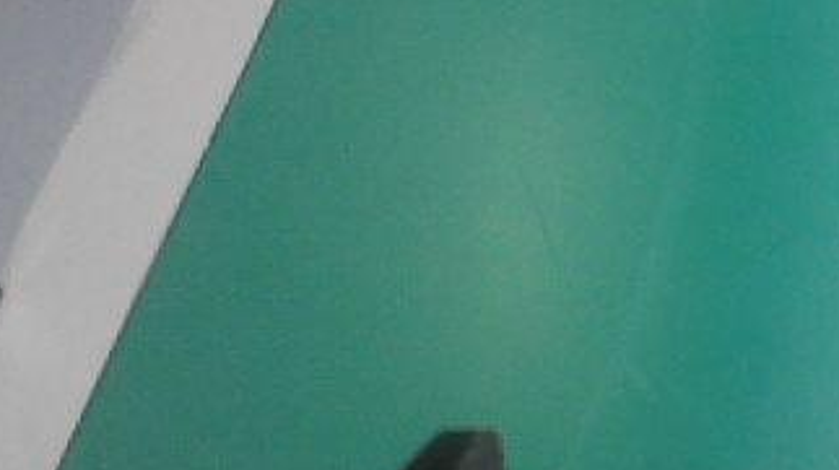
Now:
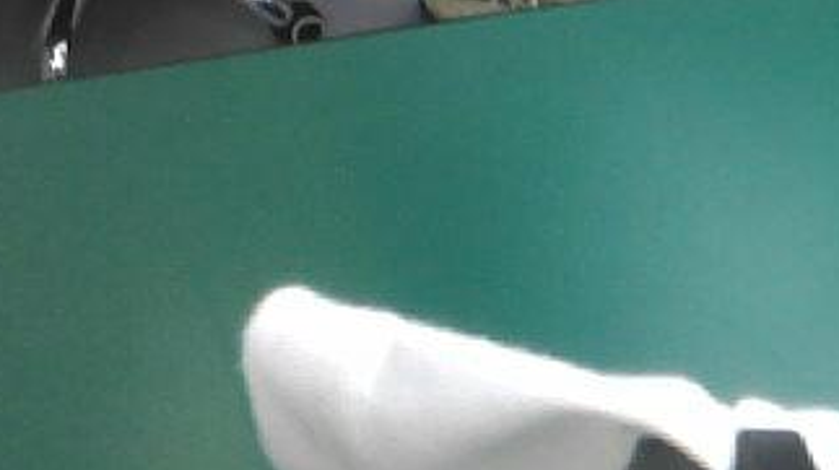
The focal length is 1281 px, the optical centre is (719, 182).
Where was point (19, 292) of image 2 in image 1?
out of view
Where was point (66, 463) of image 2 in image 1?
out of view
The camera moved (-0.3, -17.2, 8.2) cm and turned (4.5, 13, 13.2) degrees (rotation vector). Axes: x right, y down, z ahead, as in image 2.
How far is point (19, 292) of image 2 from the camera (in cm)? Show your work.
Match in image 1: out of view, so can't triangulate
Estimated depth ≈ 53.3 cm
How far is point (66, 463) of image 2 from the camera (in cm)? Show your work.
Match in image 1: out of view, so can't triangulate
Estimated depth ≈ 48.3 cm
